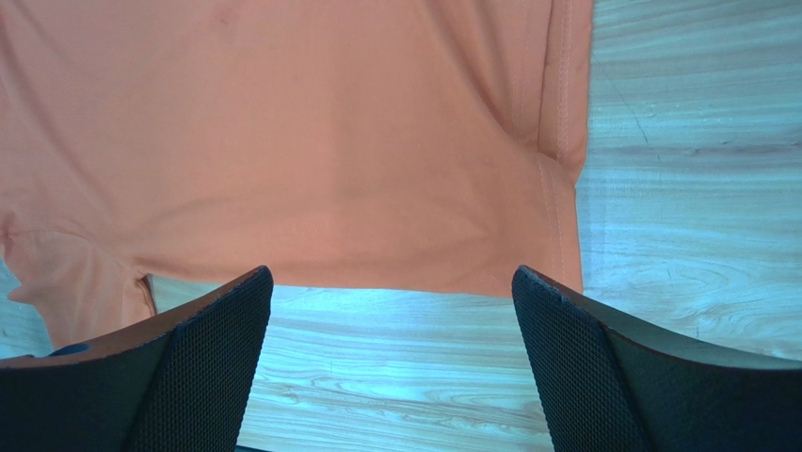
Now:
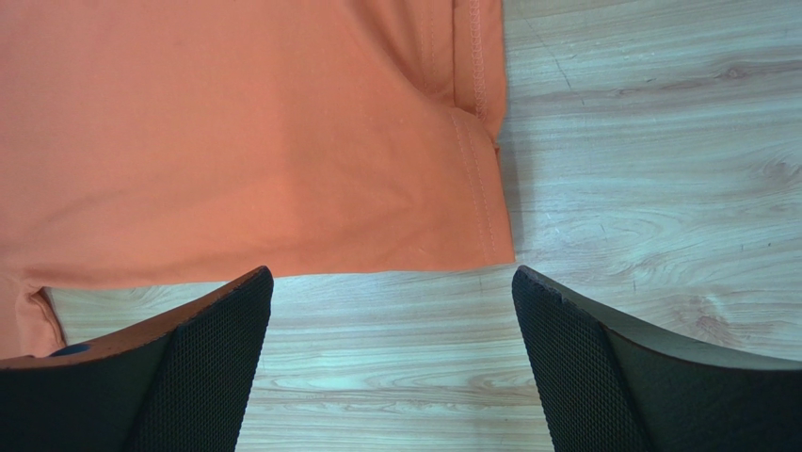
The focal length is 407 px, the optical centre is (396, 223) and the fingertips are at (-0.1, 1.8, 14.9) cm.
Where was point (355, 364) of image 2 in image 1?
[418, 377]
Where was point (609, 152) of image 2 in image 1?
[681, 204]
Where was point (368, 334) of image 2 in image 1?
[434, 350]
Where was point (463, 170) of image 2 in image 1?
[541, 209]
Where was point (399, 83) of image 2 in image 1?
[489, 127]
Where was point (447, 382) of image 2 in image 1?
[504, 404]
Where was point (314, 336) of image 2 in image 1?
[383, 346]
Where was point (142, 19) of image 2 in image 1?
[268, 55]
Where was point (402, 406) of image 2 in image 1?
[457, 422]
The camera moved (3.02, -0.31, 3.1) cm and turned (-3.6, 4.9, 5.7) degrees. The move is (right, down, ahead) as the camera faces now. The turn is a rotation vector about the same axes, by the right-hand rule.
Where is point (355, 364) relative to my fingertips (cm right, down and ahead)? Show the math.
Match in image 1: (418, 377)
Lens distortion: small
With the camera's turn undone = (418, 377) rotated by (3.6, -4.9, -5.7) degrees = (397, 347)
Shift in x = 397 - 355 = 42 px
Pixels from centre = 397 - 396 = 1 px
Depth = (focal length * move right - pixels from centre * move ahead) / shift = (407 * 3.02 - 1 * 3.1) / 42 = (1229.14 - 3.1) / 42 = 1226.04 / 42 = 29.2 cm
Right of the camera = (x - centre x) * depth / focal length = (355 - 396) * 29.2 / 407 = -2.9 cm
Down from the camera = (y - centre y) * depth / focal length = (364 - 223) * 29.2 / 407 = 10.1 cm
Offset = (right, down, depth) - fingertips = (-2.9, 10.1, 29.2) - (-0.1, 1.8, 14.9) = (-2.8, 8.3, 14.3) cm
Between the fingers? no
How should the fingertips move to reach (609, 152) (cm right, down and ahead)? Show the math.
Match in image 1: (681, 204)
Lens distortion: small, but the shift is too small to rely on once the turn is undone
Depth by eye ~ 23.2 cm
Right of the camera ~ 12.3 cm
Down from the camera ~ -4.1 cm
Offset = (right, down, depth) - fingertips = (12.3, -4.1, 23.2) - (-0.1, 1.8, 14.9) = (12.4, -5.9, 8.3) cm
Between the fingers? no
